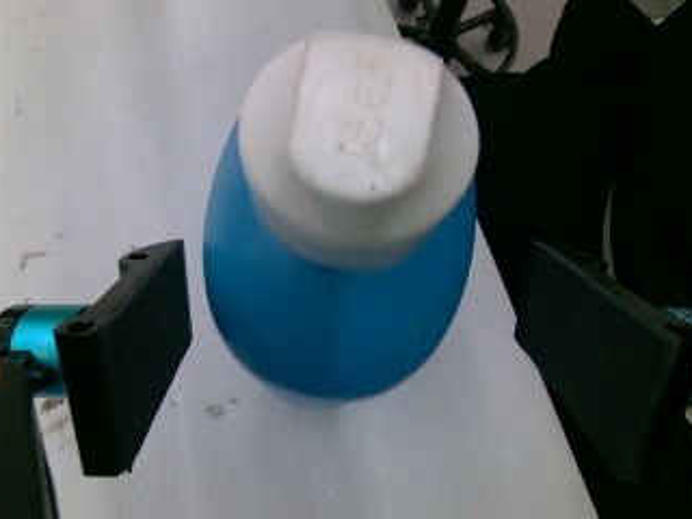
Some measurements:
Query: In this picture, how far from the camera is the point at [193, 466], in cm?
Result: That's 21.9 centimeters.
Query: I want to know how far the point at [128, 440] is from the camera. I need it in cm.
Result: Maybe 7.5 centimeters.
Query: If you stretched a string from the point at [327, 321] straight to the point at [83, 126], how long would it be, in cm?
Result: approx 22.5 centimeters
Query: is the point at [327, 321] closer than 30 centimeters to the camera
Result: Yes
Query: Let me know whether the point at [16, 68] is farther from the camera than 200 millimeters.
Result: Yes
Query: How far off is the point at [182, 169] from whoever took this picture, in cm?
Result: I'd say 26.1 centimeters.
